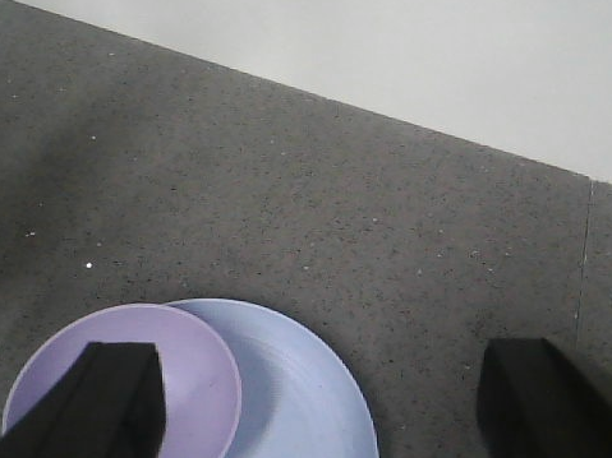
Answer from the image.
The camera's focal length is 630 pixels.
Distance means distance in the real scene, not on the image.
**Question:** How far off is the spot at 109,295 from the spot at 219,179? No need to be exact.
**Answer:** Looks like 15 centimeters.

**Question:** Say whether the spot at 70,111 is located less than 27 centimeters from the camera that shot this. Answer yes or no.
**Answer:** no

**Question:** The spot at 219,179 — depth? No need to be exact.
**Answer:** It's 57 centimeters away.

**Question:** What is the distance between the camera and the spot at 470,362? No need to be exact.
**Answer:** 48 centimeters, roughly.

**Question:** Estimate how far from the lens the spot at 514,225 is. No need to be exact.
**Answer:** It's about 57 centimeters away.

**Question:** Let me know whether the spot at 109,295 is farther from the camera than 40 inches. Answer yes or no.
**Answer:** no

